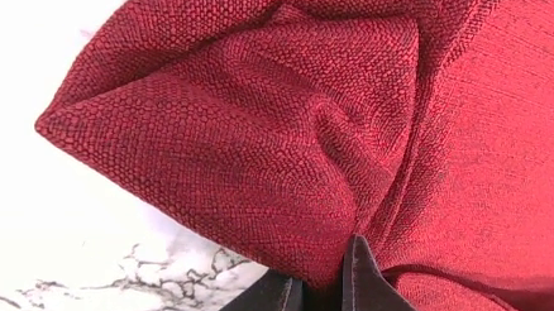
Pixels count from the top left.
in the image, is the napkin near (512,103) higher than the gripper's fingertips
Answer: yes
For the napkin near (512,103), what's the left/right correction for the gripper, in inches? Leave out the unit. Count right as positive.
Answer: 2.3
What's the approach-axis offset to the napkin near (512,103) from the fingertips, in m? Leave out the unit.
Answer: 0.041
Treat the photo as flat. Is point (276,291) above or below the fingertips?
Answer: below
